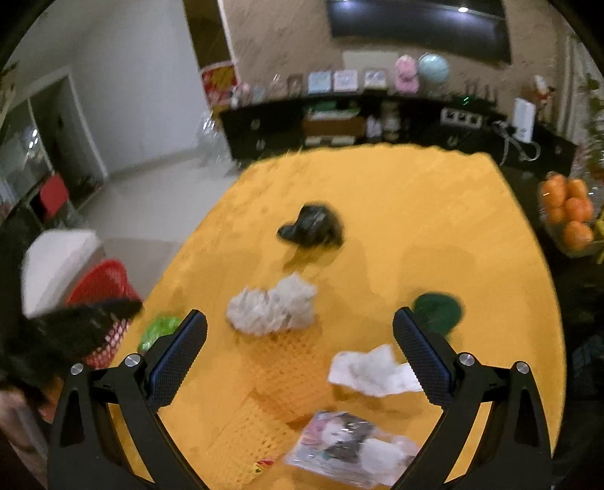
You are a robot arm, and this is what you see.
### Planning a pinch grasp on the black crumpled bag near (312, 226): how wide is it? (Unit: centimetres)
approximately 7.5 centimetres

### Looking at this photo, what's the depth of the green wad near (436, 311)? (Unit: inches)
approximately 6.5 inches

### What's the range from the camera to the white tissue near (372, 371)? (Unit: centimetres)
approximately 15.2 centimetres

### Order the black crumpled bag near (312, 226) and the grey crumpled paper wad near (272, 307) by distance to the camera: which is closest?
the grey crumpled paper wad

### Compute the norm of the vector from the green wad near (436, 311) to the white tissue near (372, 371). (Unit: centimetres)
approximately 7.3 centimetres

